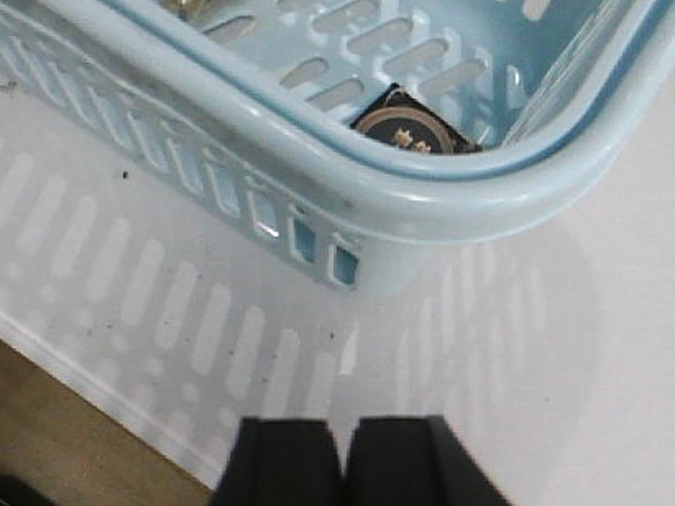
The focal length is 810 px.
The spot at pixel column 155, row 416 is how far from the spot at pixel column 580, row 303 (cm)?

20.4cm

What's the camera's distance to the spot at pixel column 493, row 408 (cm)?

36.6cm

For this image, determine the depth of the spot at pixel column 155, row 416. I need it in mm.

353mm

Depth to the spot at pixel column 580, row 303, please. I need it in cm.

38.6cm

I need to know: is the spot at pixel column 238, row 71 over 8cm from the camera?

Yes

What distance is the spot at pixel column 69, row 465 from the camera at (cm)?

107.3cm

